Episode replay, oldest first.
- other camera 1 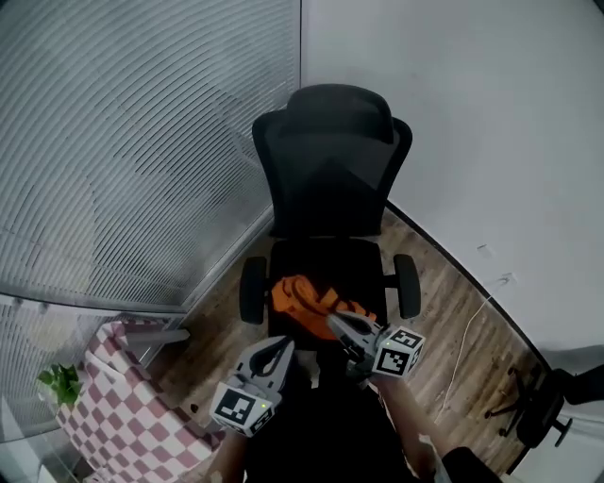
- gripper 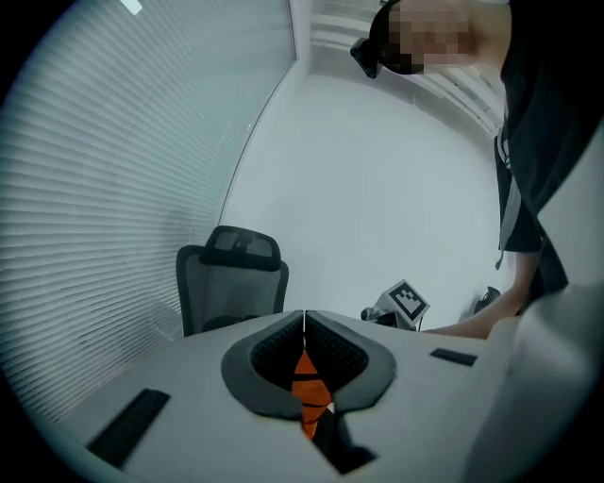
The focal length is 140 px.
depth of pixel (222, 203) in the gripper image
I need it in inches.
Close to 27.9 inches.
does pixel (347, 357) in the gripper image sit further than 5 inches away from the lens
no
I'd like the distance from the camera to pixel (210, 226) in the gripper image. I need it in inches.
The depth is 26.7 inches.
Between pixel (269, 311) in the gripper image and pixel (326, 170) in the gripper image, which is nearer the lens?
Pixel (269, 311) in the gripper image, I think.
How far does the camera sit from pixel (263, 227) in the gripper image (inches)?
Estimated at 32.0 inches.
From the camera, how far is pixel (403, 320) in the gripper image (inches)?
About 6.2 inches from the camera.
